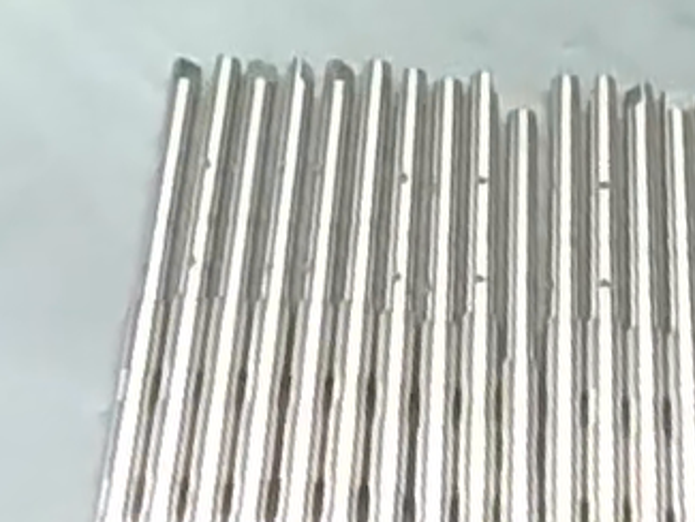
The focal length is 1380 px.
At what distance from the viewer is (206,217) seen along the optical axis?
36.0cm

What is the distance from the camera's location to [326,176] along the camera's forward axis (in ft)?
1.194

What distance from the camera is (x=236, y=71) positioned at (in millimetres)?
379

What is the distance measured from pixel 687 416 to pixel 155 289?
0.443 feet

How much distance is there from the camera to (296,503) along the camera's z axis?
324 millimetres

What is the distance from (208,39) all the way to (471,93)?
7.4 centimetres

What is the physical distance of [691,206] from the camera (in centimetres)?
35.1

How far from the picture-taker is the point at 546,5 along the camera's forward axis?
1.269 ft

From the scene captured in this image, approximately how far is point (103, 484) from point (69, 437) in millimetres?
15

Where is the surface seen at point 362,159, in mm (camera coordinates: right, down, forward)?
(4, -27, 366)

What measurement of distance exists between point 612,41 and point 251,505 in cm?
16.2

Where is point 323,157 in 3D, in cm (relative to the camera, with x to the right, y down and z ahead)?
(-0.6, -2.7, 36.7)

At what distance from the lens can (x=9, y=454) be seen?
1.110 feet

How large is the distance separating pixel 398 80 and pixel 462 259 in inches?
2.25

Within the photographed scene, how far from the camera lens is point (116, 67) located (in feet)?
1.259

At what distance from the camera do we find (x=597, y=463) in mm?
323

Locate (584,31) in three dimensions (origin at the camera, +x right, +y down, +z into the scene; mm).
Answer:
(67, -65, 383)
